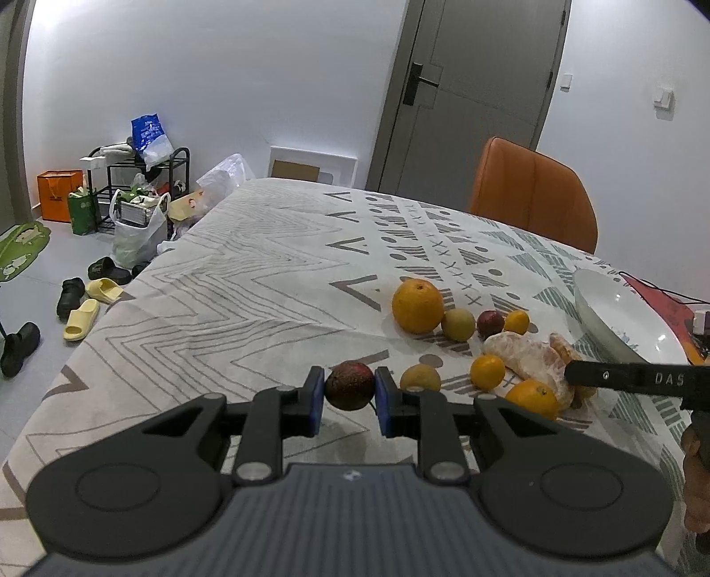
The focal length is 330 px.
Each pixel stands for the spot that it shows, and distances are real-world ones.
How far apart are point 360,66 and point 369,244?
1460 mm

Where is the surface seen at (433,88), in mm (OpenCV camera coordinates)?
(417, -1050, 1399)

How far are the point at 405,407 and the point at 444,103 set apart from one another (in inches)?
68.88

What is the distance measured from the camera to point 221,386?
0.574 feet

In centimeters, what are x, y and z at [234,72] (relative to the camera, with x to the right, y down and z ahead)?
(-59.5, -114.5, 132.6)

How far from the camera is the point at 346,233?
1.223ft

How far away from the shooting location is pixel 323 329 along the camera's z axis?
0.763ft

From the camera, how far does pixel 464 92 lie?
1400 millimetres

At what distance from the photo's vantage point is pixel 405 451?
165 millimetres

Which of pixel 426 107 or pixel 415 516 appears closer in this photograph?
pixel 415 516

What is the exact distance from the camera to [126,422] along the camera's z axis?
13.6 centimetres

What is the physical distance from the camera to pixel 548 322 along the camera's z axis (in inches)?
11.99

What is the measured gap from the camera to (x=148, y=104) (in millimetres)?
1361

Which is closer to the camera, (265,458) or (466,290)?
(265,458)

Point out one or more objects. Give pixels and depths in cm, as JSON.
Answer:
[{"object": "dark reddish fruit", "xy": [349, 385], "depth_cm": 13.3}, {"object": "tabletop", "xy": [249, 284], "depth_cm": 25.6}, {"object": "yellowish fruit", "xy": [458, 324], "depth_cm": 24.7}]

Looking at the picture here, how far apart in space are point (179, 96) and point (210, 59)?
26.1cm

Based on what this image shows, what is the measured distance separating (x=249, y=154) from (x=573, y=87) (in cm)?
176.7
